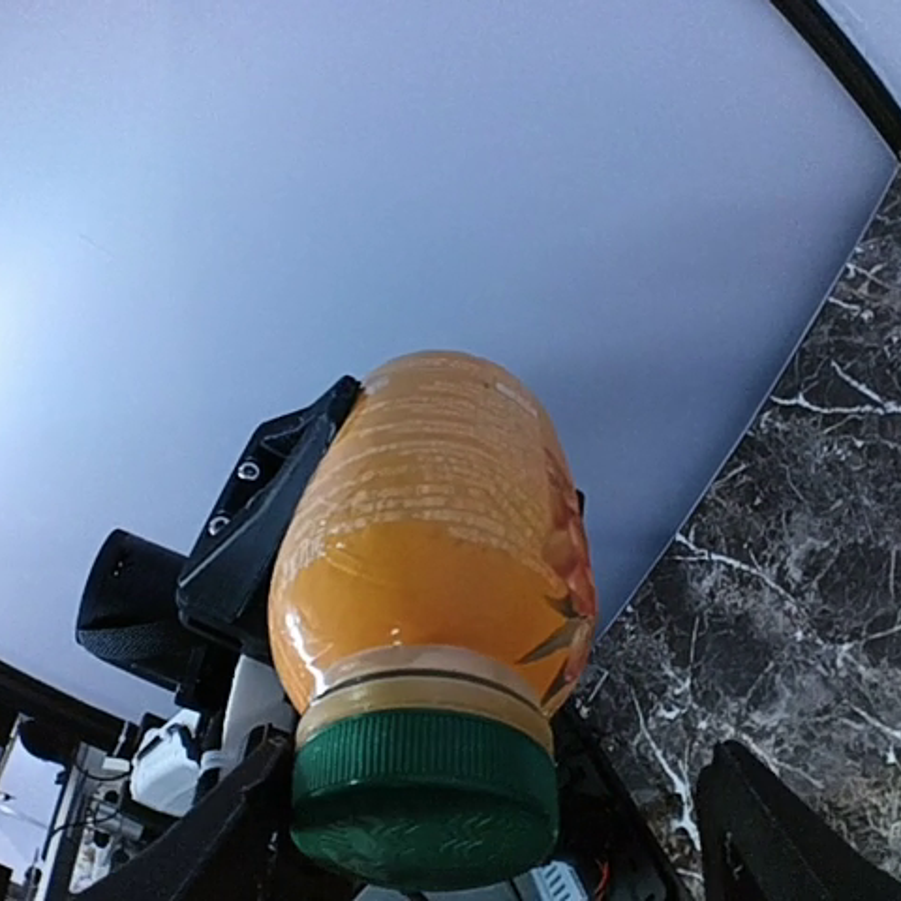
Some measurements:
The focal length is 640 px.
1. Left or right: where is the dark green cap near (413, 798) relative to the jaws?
left
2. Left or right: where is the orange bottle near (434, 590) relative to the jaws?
left
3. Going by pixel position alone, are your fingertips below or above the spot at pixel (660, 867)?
above
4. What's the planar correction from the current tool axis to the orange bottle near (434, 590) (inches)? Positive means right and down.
(-0.4, -1.0)
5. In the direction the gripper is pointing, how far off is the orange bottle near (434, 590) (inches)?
0.6
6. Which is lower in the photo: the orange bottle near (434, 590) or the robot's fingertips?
the robot's fingertips
